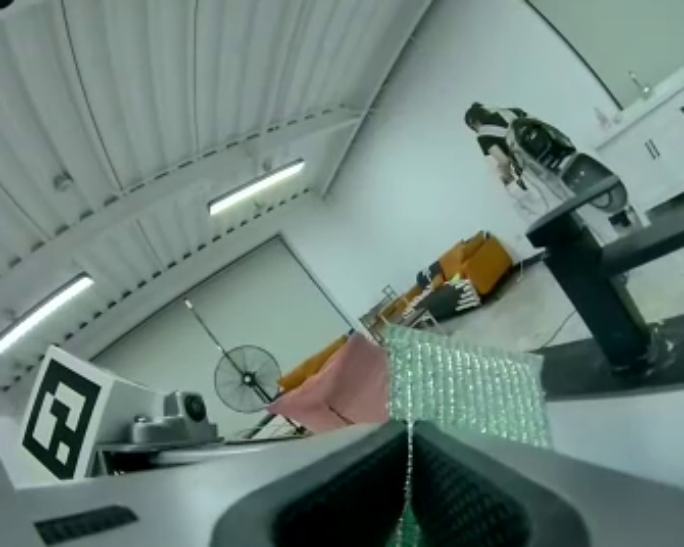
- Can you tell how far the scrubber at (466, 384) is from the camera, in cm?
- Approx. 12.5 cm.
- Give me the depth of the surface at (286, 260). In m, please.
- Approx. 4.680 m.
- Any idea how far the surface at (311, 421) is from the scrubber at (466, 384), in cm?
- Approx. 147.4 cm.
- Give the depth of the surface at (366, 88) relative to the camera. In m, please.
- Approx. 3.156 m.
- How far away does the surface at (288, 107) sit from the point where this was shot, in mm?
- Approx. 2832 mm.
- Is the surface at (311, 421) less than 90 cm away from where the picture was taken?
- No.
